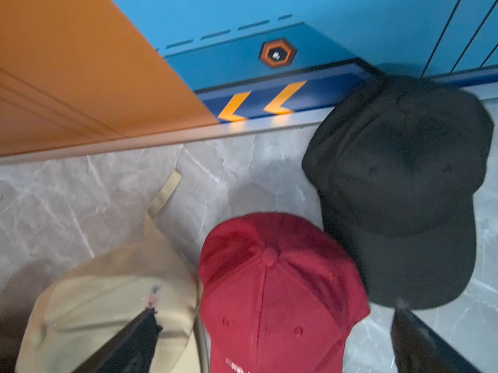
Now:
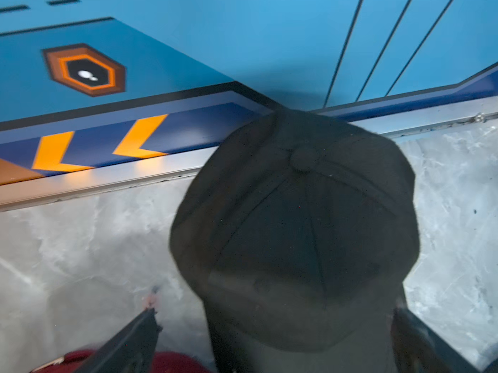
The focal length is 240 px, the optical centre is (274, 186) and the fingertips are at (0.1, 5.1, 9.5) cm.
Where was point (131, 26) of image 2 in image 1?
[310, 26]
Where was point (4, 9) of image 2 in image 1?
[259, 23]
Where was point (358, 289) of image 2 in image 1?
[435, 178]
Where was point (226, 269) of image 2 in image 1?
[351, 164]
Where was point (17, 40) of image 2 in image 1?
[255, 38]
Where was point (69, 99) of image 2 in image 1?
[260, 70]
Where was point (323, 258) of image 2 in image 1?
[414, 159]
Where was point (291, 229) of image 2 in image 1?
[394, 143]
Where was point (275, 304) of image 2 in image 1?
[381, 182]
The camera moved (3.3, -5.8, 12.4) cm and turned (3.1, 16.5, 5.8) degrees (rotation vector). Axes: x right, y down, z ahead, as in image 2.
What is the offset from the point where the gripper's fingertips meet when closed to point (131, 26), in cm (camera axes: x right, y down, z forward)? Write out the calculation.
Match in image 1: (310, 26)
Lens distortion: small
Corrected for the turn = (310, 26) rotated by (-3.1, -16.5, -5.8) degrees = (225, 44)
Parallax in x = 225 − 131 = 94 px
Pixels from centre = 225 − 274 = -49 px
Depth = (focal length × move right − pixels from centre × move ahead) / parallax = (240 × 3.3 − (-49) × 12.4) / 94 = (792 − (-607.6)) / 94 = 1399.6 / 94 = 14.9 cm
Right of the camera ≈ -8.9 cm
Down from the camera ≈ -9.3 cm
Offset = (right, down, depth) − fingertips = (-8.9, -9.3, 14.9) − (0.1, 5.1, 9.5) = (-9.0, -14.4, 5.4) cm
If I closed now, would that point be between the fingertips? no
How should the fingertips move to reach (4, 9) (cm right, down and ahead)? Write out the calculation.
Match in image 1: (259, 23)
Lens distortion: small
Corrected for the turn = (259, 23) rotated by (-3.1, -16.5, -5.8) degrees = (171, 37)
Parallax in x = 171 − 4 = 167 px
Pixels from centre = 171 − 274 = -103 px
Depth = (focal length × move right − pixels from centre × move ahead) / parallax = (240 × 3.3 − (-103) × 12.4) / 167 = (792 − (-1277.2)) / 167 = 2069.2 / 167 = 12.4 cm
Right of the camera ≈ -14.0 cm
Down from the camera ≈ -8.6 cm
Offset = (right, down, depth) − fingertips = (-14.0, -8.6, 12.4) − (0.1, 5.1, 9.5) = (-14.1, -13.7, 2.9) cm
If I closed now, would that point be between the fingertips? no
